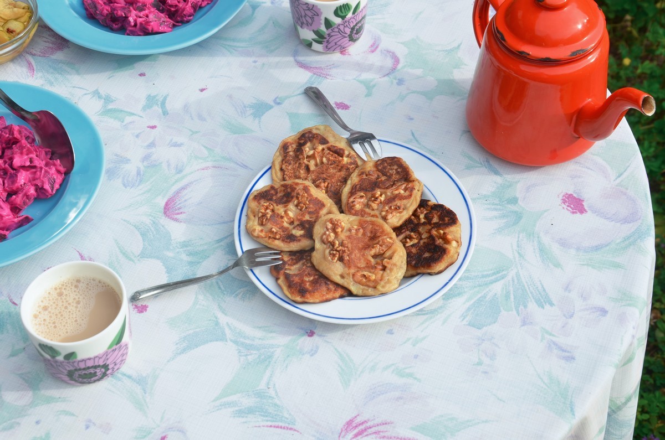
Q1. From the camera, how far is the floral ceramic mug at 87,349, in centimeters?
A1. That's 70.5 centimeters.

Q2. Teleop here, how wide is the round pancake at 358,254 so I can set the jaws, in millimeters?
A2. Just about 81 millimeters.

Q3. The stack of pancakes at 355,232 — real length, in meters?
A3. close to 0.180 meters

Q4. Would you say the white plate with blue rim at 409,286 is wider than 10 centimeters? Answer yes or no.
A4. yes

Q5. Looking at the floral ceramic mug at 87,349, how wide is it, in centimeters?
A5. Best guess: 7.7 centimeters.

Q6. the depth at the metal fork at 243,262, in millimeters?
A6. Roughly 788 millimeters.

